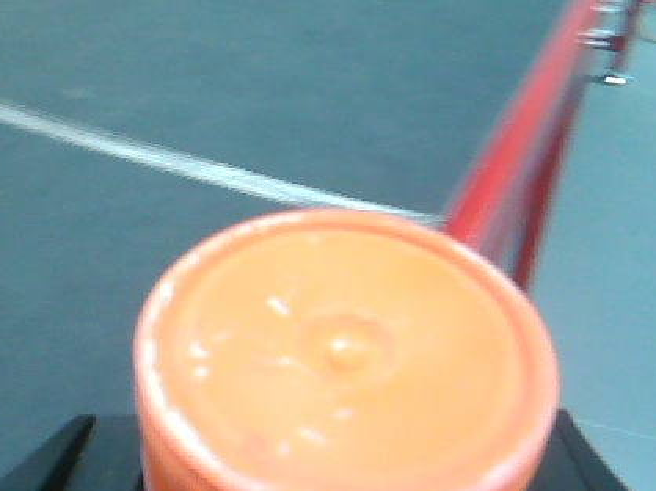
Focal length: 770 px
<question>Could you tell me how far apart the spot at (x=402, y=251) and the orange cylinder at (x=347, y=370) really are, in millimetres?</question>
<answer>22 millimetres</answer>
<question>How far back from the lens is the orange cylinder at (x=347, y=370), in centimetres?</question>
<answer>9.2 centimetres</answer>
